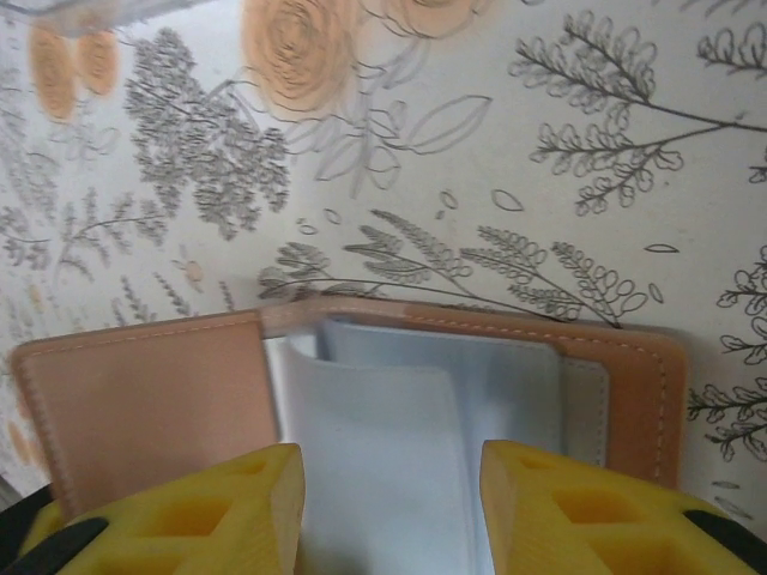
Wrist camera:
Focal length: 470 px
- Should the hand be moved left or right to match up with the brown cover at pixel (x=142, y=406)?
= left
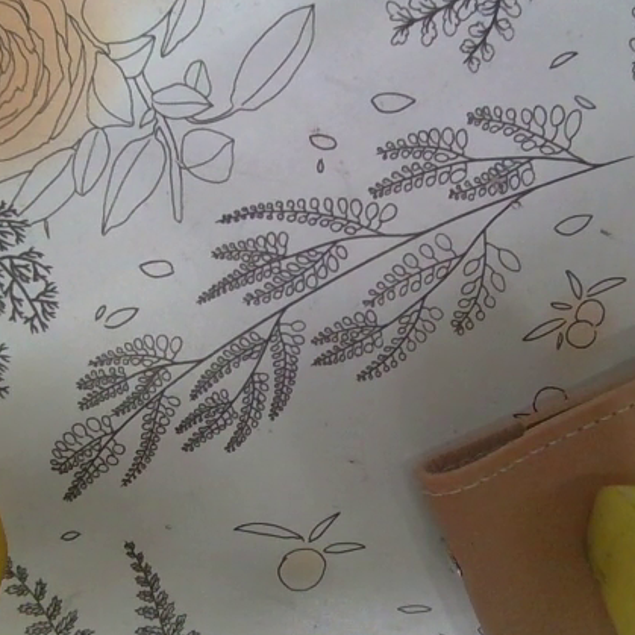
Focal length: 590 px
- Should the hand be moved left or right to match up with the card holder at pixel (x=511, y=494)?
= right
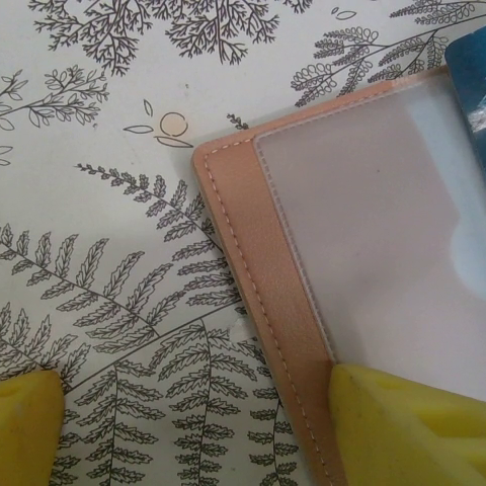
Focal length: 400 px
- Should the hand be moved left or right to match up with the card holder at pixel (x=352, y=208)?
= right
